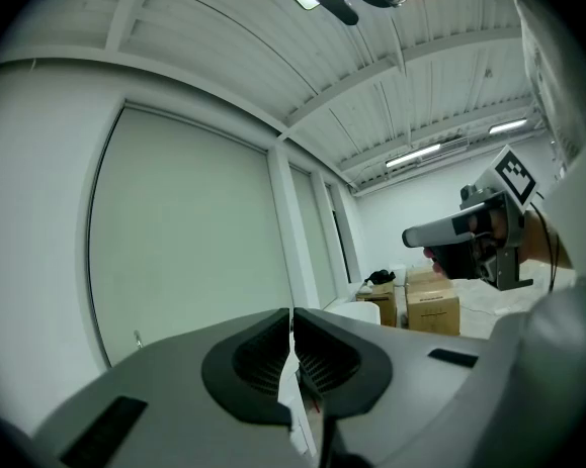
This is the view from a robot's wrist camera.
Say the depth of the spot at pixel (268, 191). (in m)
about 1.65 meters
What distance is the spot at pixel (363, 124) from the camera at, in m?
about 1.95 meters
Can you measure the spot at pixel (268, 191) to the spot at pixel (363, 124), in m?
about 1.85 meters
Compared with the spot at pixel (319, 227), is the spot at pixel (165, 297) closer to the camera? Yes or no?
yes
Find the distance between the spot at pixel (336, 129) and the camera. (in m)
about 2.01 meters
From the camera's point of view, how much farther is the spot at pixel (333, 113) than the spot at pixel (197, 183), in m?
about 0.68 meters
